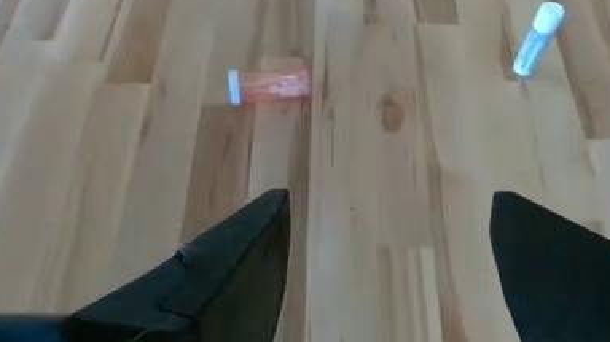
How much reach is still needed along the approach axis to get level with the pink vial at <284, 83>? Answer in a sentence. The approach depth from the fingertips to the pink vial at <284, 83> is about 31.9 cm.
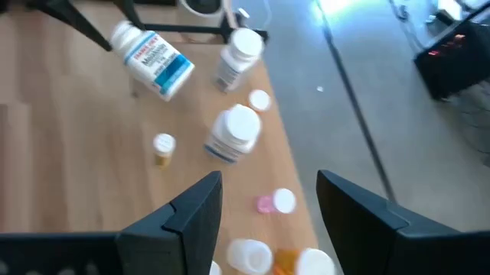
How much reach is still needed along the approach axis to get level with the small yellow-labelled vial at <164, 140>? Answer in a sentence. The approach depth from the fingertips to the small yellow-labelled vial at <164, 140> is about 12.2 cm.
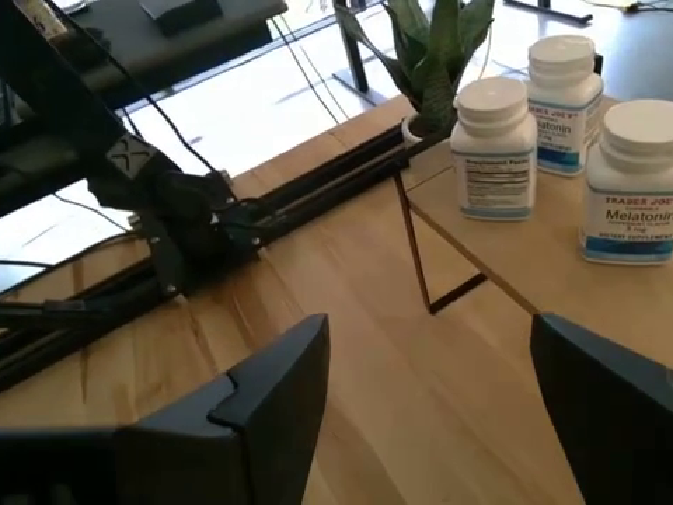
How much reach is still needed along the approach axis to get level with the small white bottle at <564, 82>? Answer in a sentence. The approach depth from the fingertips to the small white bottle at <564, 82> is about 19.9 cm.
